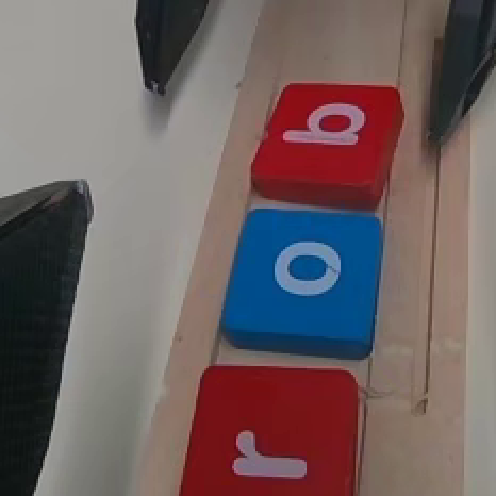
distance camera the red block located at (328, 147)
~19.8 centimetres
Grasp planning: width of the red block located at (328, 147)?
~3.1 centimetres
